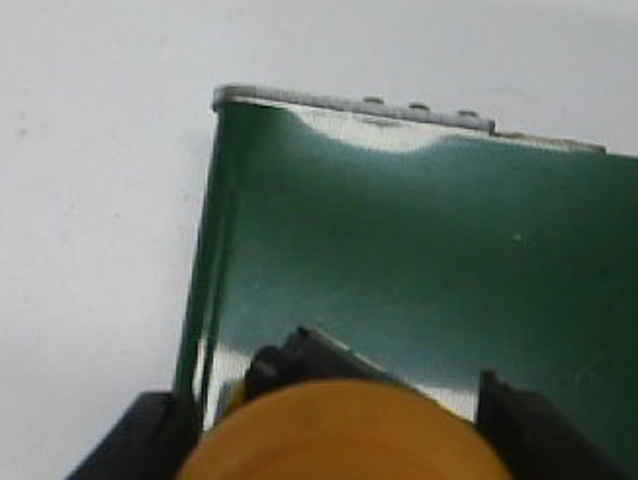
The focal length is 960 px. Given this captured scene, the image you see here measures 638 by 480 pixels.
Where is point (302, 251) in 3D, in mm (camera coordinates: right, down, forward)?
(-5, 3, 266)

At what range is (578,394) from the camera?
0.861 ft

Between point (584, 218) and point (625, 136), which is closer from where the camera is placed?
point (584, 218)

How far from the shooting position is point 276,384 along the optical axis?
9.25 inches

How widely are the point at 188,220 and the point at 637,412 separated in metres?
0.160

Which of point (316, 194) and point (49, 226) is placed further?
point (49, 226)

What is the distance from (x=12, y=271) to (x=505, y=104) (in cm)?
18.3

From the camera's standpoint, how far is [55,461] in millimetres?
319

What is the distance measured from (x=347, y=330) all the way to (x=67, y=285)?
11.5 cm

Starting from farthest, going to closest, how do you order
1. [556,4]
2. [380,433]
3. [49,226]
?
[556,4] > [49,226] > [380,433]

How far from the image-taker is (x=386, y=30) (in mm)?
351

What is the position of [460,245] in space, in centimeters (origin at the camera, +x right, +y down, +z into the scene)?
(4.0, 0.2, 26.8)

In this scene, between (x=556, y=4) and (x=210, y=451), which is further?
(x=556, y=4)

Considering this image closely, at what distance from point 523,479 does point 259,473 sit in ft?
0.104

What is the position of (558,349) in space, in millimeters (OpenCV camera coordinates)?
(66, 30, 264)

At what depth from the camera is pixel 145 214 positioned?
1.097 ft

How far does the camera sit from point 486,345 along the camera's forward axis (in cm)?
26.4

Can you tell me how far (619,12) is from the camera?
35.6 centimetres

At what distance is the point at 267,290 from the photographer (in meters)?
0.264

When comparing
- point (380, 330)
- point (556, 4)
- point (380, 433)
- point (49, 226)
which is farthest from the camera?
point (556, 4)

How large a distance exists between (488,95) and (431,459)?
0.264 metres

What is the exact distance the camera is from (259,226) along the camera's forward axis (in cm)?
26.7

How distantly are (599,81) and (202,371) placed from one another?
0.187 meters
